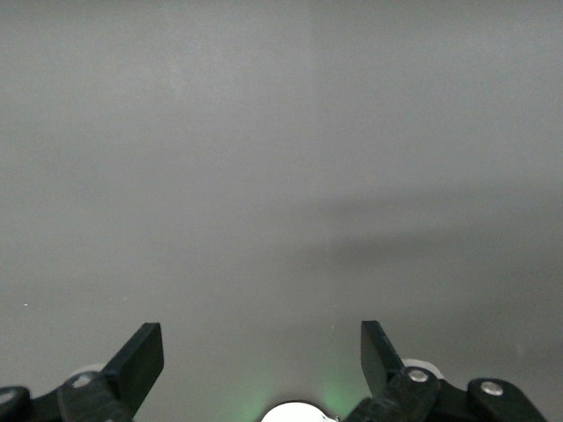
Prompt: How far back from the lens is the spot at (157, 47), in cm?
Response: Estimated at 51.2 cm.

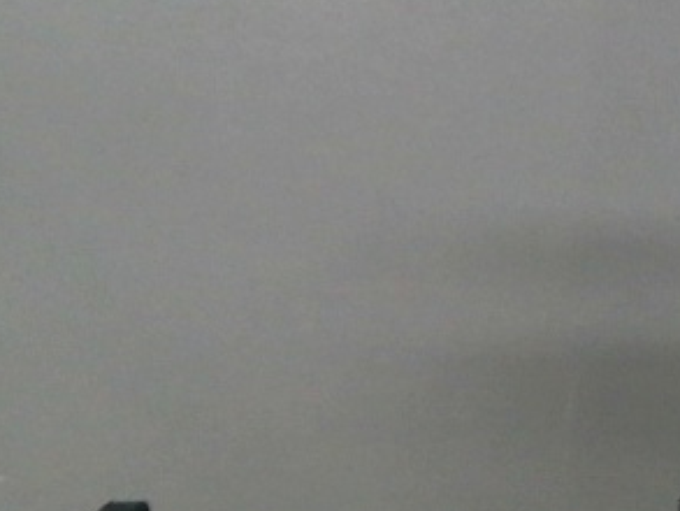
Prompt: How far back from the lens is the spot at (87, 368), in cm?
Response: Estimated at 61.7 cm.

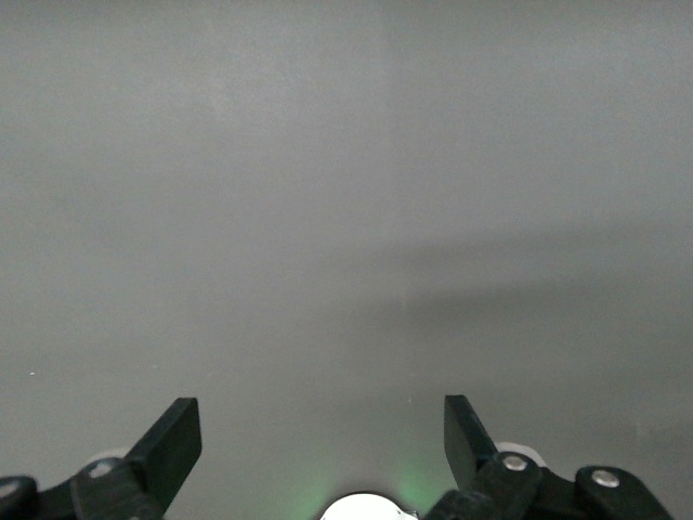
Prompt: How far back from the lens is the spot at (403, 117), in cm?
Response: Estimated at 53.1 cm.

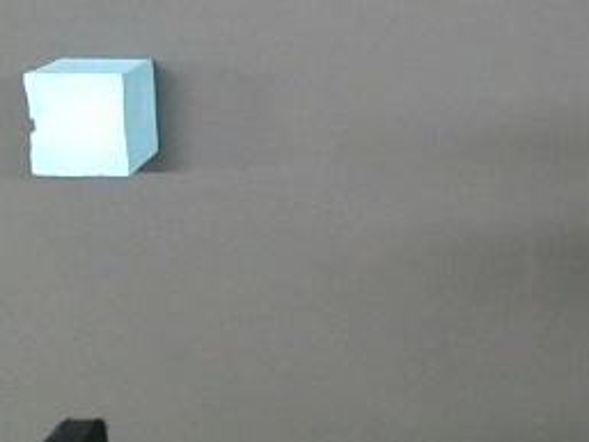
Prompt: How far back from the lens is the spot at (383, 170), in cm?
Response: Estimated at 58.6 cm.

